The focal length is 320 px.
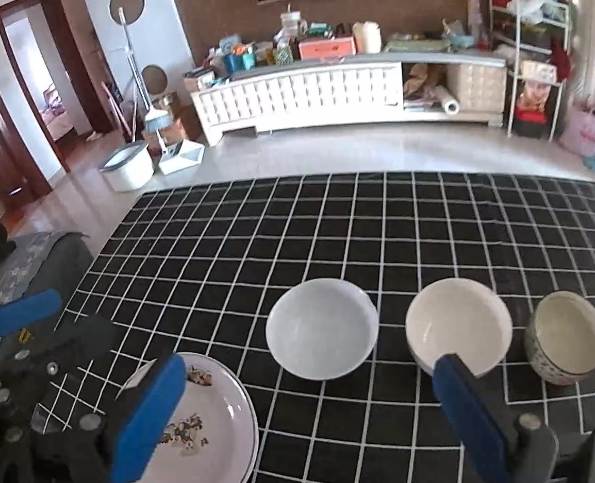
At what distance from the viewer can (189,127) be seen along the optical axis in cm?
192.7

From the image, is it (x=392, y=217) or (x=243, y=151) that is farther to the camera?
(x=243, y=151)

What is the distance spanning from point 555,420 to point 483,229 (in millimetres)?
299

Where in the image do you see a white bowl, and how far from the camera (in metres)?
(322, 328), 0.342 metres

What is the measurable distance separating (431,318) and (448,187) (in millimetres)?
297

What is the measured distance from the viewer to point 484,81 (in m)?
1.312

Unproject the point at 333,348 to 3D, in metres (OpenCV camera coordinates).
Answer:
(0.039, 0.117, 0.328)

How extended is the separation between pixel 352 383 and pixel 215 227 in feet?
1.187

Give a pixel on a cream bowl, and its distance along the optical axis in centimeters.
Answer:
(459, 323), 30.1 centimeters

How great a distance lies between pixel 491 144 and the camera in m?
1.369

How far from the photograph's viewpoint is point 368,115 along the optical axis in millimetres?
1604

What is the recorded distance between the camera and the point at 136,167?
5.320ft

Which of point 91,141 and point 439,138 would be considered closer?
point 439,138

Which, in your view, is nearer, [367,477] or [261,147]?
[367,477]

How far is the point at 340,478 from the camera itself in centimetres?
23.8

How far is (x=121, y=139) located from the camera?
2658mm

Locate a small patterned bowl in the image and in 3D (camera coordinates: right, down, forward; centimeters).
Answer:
(566, 339), at (28.2, 9.7, 22.7)

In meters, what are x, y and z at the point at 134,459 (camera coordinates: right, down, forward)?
(-0.046, 0.058, 0.062)

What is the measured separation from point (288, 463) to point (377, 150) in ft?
4.749

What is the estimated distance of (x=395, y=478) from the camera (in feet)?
0.742
